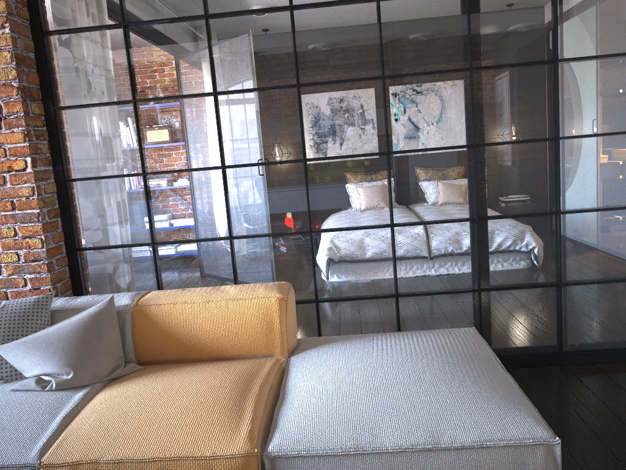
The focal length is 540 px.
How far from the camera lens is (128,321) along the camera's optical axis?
2388 millimetres

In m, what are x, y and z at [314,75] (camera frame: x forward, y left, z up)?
(2.72, -0.01, 0.82)

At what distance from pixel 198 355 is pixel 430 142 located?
5.02 ft

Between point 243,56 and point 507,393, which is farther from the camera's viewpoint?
point 243,56

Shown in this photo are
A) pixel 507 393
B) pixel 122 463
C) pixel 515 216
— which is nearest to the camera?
pixel 122 463

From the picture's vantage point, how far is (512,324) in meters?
2.87

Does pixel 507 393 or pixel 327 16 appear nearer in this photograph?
pixel 507 393

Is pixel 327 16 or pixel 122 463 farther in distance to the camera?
pixel 327 16

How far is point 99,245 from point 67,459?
1.47 meters

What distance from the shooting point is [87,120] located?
111 inches

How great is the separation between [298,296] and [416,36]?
145 cm

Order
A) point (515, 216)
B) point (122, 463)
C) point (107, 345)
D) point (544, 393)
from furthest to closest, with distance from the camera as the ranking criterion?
point (515, 216) > point (544, 393) > point (107, 345) > point (122, 463)

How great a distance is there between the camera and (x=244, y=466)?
1.62 metres

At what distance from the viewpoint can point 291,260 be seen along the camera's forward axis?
2882mm

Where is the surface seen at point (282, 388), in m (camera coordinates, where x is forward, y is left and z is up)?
(2.08, 0.12, -0.57)

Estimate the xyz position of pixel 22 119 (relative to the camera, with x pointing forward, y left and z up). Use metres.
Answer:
(2.64, 1.41, 0.58)

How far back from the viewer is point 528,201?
2.77 meters

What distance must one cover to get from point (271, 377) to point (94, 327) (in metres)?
0.78

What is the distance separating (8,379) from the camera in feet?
7.21

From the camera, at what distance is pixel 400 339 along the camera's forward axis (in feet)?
7.75

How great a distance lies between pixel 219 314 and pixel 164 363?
1.11ft

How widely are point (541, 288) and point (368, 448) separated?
1.63 meters

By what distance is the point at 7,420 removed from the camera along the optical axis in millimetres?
1861
